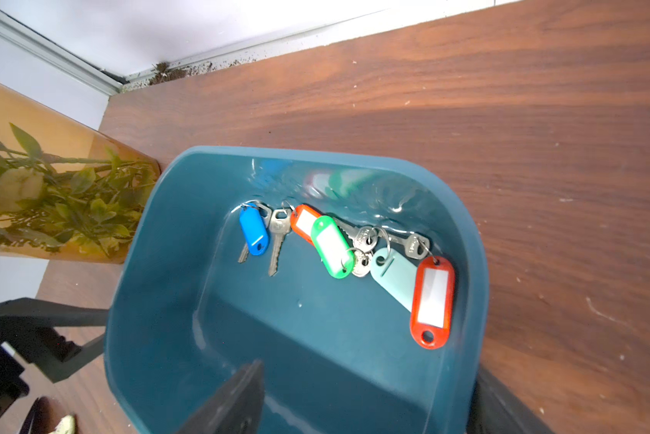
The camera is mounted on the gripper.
**Sorting detections by x ascending, would the red tag seen at (434, 276) come before or after an object sitting exactly at the image centre?**
After

**Is it wrong to say that the green-tagged key seen at (327, 237) sits right of the red tag seen at (434, 276) from the camera's point of view?**
Yes

